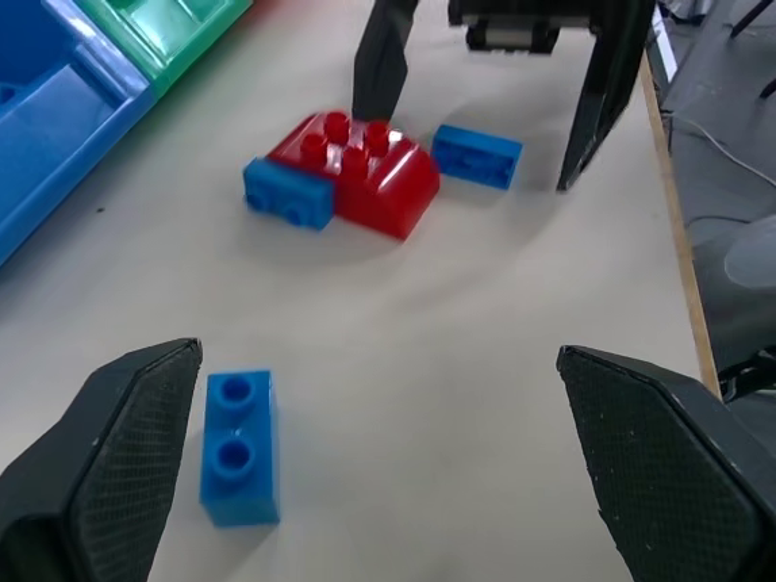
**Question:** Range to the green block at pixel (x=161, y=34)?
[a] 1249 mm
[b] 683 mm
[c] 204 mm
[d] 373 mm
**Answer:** c

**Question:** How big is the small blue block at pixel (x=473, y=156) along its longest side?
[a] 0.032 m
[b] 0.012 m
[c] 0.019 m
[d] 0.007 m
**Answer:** a

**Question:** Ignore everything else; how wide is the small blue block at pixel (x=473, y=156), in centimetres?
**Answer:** 1.8 cm

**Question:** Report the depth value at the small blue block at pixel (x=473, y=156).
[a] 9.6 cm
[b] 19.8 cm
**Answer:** b

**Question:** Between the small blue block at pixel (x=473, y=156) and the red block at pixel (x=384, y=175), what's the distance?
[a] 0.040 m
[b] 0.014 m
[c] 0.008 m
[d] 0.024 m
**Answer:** a

